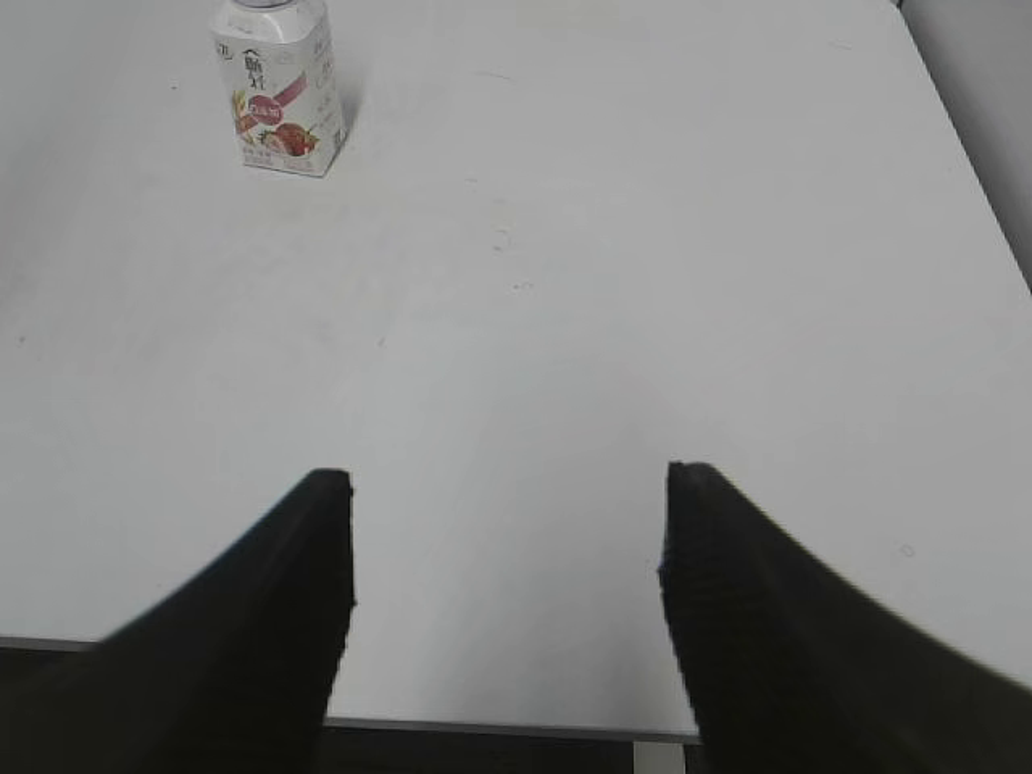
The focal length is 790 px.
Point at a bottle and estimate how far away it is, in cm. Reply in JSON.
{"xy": [279, 97], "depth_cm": 45.3}
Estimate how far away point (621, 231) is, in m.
0.49
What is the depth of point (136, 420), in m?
0.40
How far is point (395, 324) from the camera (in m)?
0.44
